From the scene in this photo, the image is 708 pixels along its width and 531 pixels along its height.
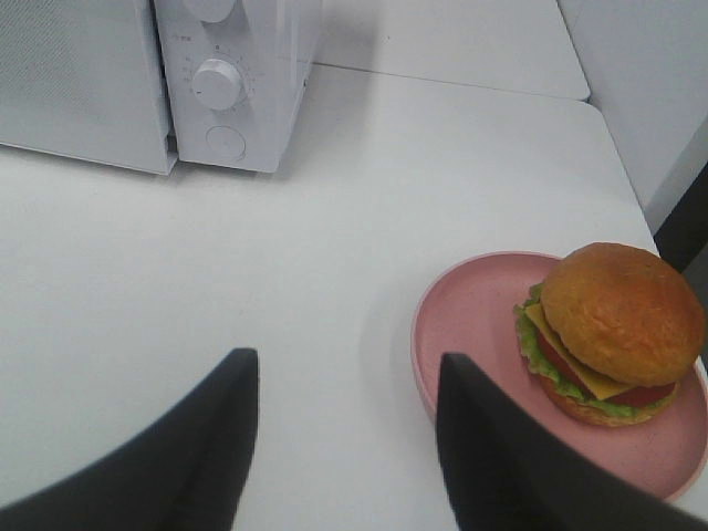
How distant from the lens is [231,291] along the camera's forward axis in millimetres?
437

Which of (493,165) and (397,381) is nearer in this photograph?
(397,381)

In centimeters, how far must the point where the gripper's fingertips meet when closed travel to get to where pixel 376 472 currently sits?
25.2

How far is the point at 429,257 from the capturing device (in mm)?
472

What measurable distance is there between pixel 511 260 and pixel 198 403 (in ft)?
1.242

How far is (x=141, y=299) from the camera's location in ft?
1.408

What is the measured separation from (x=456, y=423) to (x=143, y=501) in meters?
0.074

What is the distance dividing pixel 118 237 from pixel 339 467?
0.885ft

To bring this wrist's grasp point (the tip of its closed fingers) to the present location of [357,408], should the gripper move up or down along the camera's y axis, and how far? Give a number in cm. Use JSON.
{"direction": "down", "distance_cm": 7.9}

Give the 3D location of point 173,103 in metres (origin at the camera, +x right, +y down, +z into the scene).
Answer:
(-0.153, -0.120, 0.471)

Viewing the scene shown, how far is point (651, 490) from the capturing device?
6.7cm

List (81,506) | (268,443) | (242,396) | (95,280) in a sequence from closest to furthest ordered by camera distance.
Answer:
(81,506), (242,396), (268,443), (95,280)

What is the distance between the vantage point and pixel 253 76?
1.465 feet

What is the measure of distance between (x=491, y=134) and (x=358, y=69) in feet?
0.618

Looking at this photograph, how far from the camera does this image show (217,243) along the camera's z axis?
1.548 ft

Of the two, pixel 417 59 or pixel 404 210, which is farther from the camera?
pixel 417 59

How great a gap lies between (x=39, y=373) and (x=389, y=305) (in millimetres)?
253

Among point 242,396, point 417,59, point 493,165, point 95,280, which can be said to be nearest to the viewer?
point 242,396

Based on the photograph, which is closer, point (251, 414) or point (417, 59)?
point (251, 414)

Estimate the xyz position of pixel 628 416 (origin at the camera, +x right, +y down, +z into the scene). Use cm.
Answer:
(17.5, 10.9, 35.6)

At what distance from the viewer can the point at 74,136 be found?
50.2cm

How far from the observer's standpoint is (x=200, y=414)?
0.091m

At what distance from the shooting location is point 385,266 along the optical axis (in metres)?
0.463

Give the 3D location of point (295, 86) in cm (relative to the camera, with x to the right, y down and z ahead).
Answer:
(-5.8, -15.7, 55.0)

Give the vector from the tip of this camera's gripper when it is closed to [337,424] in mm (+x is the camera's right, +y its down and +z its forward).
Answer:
(-11, 87, 246)

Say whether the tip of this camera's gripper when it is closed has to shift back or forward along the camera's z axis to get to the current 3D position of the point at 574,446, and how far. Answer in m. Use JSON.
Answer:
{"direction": "back", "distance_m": 0.041}

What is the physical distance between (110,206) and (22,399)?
18.7 centimetres
